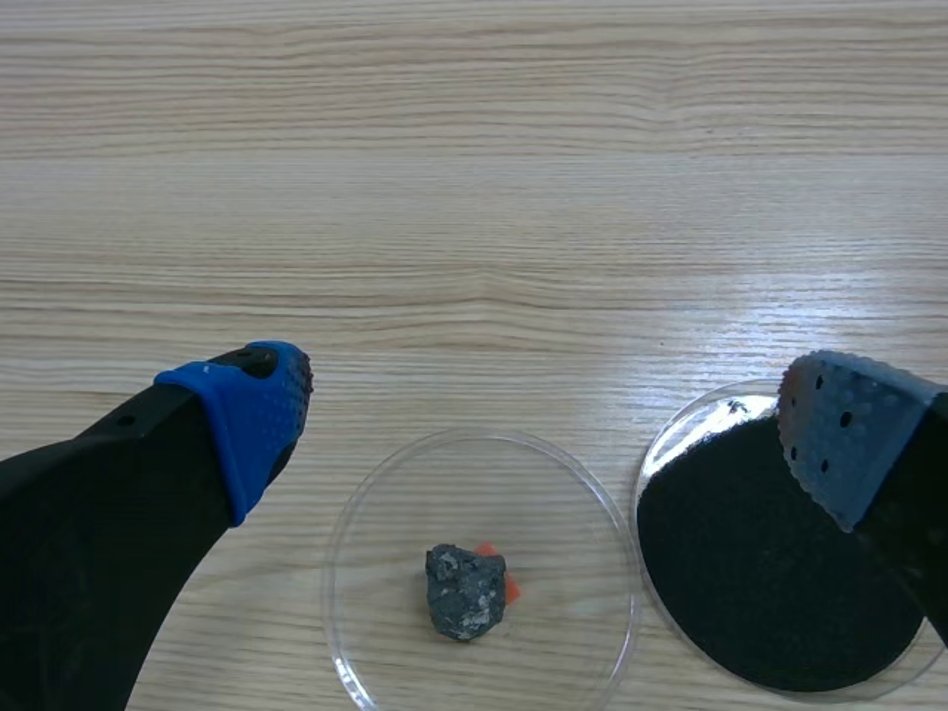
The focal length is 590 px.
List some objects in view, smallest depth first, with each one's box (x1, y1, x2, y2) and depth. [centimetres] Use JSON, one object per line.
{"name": "dark gray rock", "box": [425, 545, 507, 641], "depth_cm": 15.9}
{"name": "clear petri dish", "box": [323, 431, 640, 711], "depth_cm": 17.2}
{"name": "black powder", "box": [637, 418, 923, 692], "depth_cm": 17.3}
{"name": "red plastic piece", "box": [475, 542, 521, 604], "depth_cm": 17.8}
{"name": "clear petri dish", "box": [632, 379, 944, 704], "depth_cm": 19.6}

